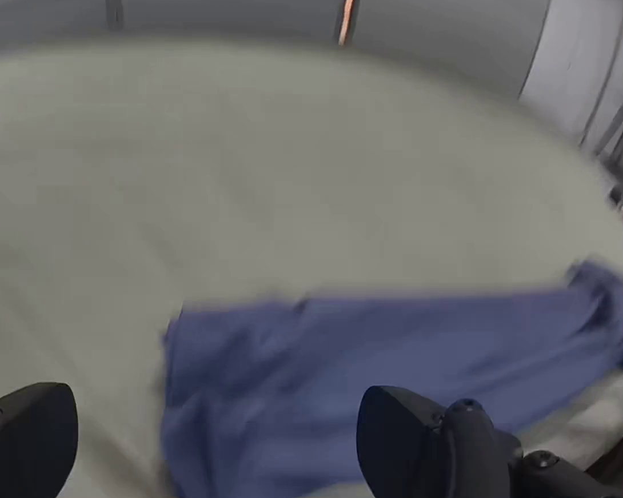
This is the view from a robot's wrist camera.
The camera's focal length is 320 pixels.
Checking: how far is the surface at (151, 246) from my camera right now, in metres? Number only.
0.229
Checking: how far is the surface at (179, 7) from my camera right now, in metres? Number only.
1.032
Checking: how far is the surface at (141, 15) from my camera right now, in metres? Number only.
1.001
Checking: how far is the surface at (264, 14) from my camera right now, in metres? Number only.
1.152
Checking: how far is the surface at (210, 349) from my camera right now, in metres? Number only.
0.187
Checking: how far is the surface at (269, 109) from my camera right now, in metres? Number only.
0.415
